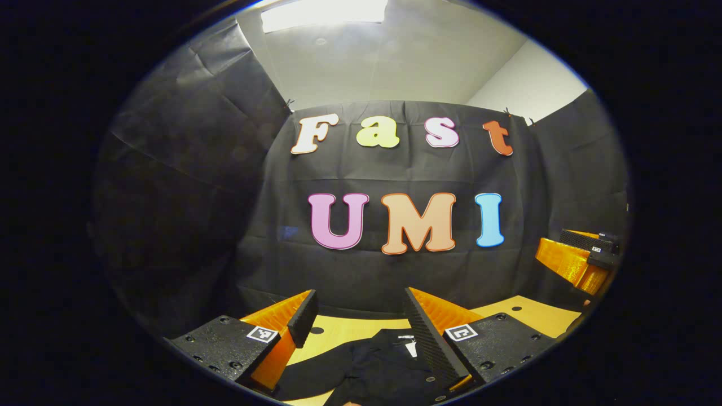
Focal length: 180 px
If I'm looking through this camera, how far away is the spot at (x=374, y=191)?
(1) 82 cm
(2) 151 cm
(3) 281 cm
(1)

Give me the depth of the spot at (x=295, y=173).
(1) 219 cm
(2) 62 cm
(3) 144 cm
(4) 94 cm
(4)

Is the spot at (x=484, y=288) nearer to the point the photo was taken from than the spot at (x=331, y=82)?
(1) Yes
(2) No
(1)

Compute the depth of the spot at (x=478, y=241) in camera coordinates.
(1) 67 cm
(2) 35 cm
(1)

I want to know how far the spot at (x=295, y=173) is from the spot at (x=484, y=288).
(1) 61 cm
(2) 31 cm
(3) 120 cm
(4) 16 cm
(3)

